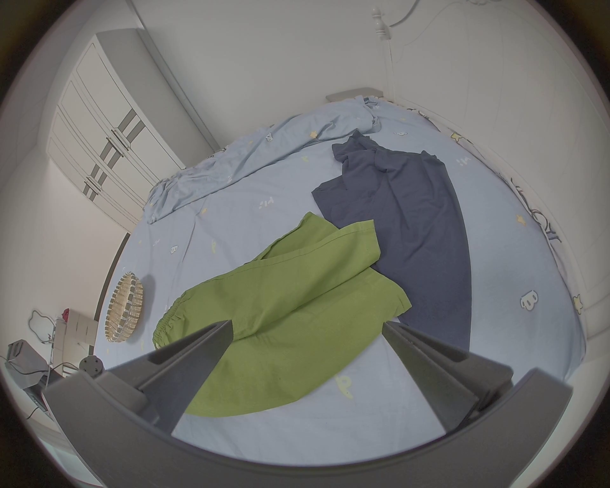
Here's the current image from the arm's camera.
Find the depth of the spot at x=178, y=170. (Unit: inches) 41.5 inches
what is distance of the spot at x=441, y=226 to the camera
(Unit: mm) 260 millimeters
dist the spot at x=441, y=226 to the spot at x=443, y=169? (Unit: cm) 19.9 centimeters
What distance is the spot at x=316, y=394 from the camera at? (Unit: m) 0.194 meters
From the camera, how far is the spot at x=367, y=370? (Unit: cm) 19.4 centimeters
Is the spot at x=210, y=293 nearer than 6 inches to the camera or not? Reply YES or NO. NO
